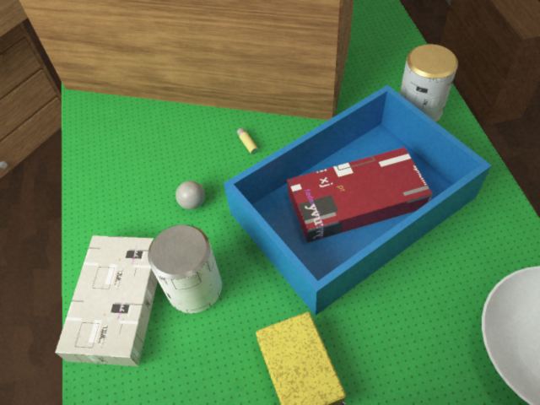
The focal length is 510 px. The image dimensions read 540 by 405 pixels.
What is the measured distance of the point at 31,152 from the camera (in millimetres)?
2024

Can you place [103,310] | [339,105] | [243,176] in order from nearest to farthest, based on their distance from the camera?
[103,310], [243,176], [339,105]

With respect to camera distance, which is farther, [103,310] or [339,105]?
[339,105]

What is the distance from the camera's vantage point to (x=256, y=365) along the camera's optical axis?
2.044 ft

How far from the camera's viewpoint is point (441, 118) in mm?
832

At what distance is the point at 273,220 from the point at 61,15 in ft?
1.491

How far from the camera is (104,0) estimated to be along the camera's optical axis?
2.423ft

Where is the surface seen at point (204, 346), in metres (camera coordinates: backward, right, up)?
(-0.640, -0.082, -0.181)

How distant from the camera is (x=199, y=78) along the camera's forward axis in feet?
2.718

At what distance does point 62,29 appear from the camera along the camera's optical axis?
0.804 metres

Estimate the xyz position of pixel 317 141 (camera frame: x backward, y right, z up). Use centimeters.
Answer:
(-74.5, 7.0, 9.0)

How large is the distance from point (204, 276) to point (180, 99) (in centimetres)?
39.3

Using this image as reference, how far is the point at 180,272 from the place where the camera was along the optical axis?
0.578 metres

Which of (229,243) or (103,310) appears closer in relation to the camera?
(103,310)

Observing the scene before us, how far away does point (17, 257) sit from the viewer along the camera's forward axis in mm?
1758

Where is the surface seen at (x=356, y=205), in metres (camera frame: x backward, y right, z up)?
(-0.700, 0.119, -0.004)

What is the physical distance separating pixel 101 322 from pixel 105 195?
22.8 cm

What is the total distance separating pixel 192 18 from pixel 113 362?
481mm

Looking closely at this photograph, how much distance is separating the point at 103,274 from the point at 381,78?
1.856 feet

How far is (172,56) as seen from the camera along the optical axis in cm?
80.0

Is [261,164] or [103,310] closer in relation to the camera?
[103,310]

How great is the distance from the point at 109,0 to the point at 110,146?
0.227 m

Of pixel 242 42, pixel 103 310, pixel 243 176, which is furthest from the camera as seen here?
pixel 242 42
